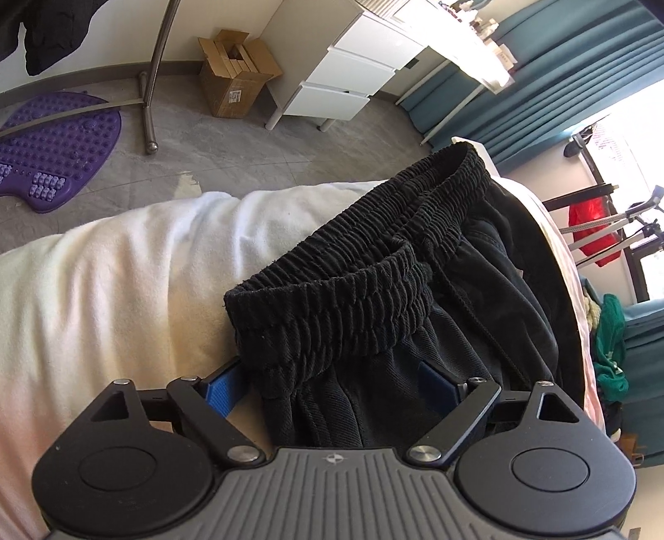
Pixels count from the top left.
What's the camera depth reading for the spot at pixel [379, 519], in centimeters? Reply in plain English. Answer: About 4.3 cm from the camera.
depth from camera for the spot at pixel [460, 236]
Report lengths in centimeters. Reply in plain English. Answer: The spot at pixel [460, 236] sits about 26.5 cm away.
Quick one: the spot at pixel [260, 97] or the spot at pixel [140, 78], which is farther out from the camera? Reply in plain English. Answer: The spot at pixel [260, 97] is the farther one.
